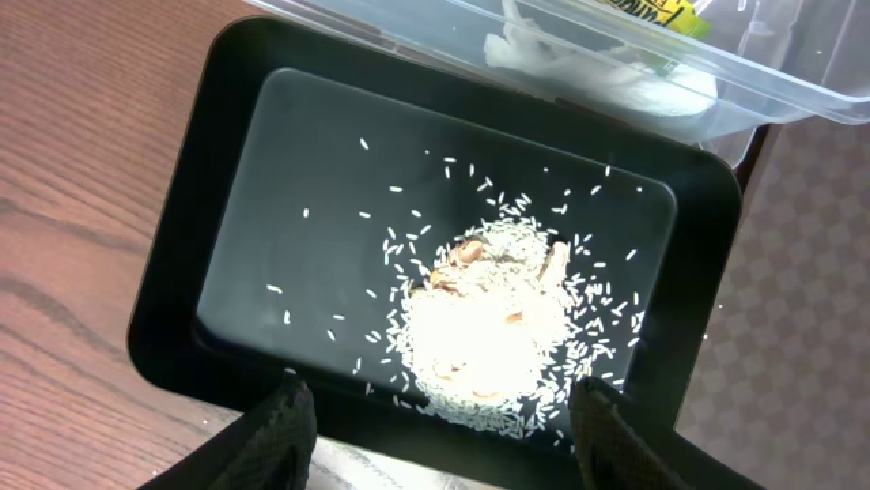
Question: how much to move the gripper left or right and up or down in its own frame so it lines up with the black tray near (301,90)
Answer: 7.7 cm to the left, 4.2 cm up

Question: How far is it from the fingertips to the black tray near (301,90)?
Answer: 20.9 cm

